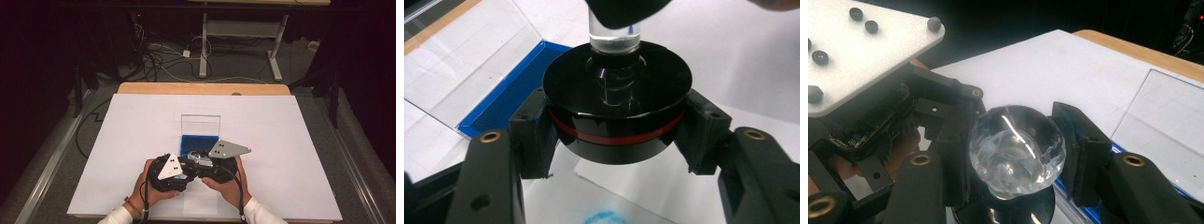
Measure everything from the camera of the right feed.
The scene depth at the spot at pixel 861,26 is 8.5 cm.
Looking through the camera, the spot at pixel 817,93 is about 7.1 cm away.
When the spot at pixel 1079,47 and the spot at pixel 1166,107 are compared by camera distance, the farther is the spot at pixel 1079,47.
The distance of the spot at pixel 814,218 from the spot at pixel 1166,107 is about 25.9 cm.
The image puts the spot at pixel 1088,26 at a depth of 140.3 cm.
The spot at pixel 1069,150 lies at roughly 8.8 cm from the camera.
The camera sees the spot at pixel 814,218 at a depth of 5.1 cm.
